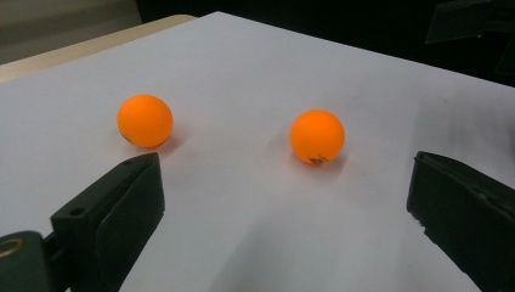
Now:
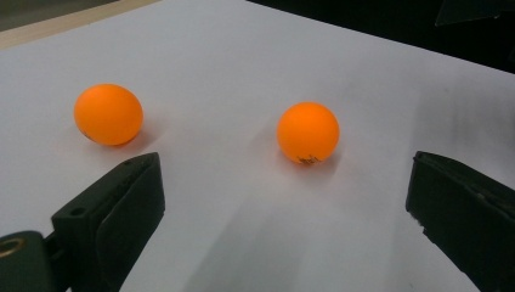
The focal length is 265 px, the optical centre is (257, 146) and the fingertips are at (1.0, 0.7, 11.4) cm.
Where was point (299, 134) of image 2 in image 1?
[309, 136]
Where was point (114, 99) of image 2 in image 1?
[150, 107]
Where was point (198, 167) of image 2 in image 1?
[220, 167]
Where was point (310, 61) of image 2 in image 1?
[318, 75]
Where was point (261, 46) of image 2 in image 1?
[273, 63]
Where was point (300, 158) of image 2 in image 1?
[310, 158]
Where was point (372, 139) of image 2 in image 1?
[375, 143]
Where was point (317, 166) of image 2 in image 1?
[326, 166]
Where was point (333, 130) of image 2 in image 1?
[339, 134]
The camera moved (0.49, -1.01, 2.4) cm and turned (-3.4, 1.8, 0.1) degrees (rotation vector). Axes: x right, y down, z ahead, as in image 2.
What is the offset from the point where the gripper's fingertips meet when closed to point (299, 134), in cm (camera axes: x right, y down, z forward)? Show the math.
In image 1: (309, 136)
Lens distortion: small
Without the rotation = (309, 136) rotated by (3.4, -1.8, -0.1) degrees = (301, 120)
Parallax in y = 120 - 134 = -14 px
Pixels from centre = 120 - 146 = -26 px
Depth = (focal length × move down - pixels from centre × move ahead) / parallax = (265 × (-1.01) - (-26) × 2.4) / (-14) = (-267.65 - (-62.4)) / (-14) = -205.25 / (-14) = 14.7 cm
Right of the camera = (x - centre x) × depth / focal length = (299 - 257) × 14.7 / 265 = 2.3 cm
Down from the camera = (y - centre y) × depth / focal length = (134 - 146) × 14.7 / 265 = -0.7 cm
Offset = (right, down, depth) - fingertips = (2.3, -0.7, 14.7) - (1.0, 0.7, 11.4) = (1.3, -1.4, 3.3) cm
Between the fingers? no
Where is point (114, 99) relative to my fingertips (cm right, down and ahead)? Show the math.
In image 1: (150, 107)
Lens distortion: small
Without the rotation = (150, 107) rotated by (3.4, -1.8, -0.1) degrees = (139, 90)
Parallax in x = 139 - 114 = 25 px
Pixels from centre = 139 - 257 = -118 px
Depth = (focal length × move right - pixels from centre × move ahead) / parallax = (265 × 0.49 - (-118) × 2.4) / 25 = (129.85 - (-283.2)) / 25 = 413.05 / 25 = 16.5 cm
Right of the camera = (x - centre x) × depth / focal length = (114 - 257) × 16.5 / 265 = -8.9 cm
Down from the camera = (y - centre y) × depth / focal length = (99 - 146) × 16.5 / 265 = -2.9 cm
Offset = (right, down, depth) - fingertips = (-8.9, -2.9, 16.5) - (1.0, 0.7, 11.4) = (-9.9, -3.6, 5.1) cm
Between the fingers? no
